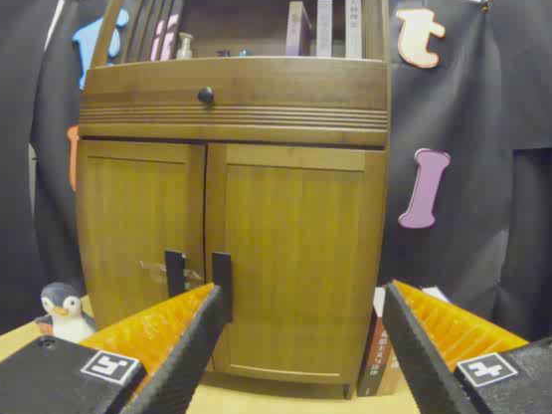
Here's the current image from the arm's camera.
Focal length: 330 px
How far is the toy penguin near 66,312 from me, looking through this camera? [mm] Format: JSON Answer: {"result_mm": 580}
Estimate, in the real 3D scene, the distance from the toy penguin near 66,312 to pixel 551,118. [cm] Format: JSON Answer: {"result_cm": 148.4}
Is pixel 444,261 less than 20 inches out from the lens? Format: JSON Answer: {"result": false}
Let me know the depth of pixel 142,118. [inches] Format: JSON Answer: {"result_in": 15.7}
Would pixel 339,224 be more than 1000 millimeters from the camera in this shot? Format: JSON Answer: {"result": false}
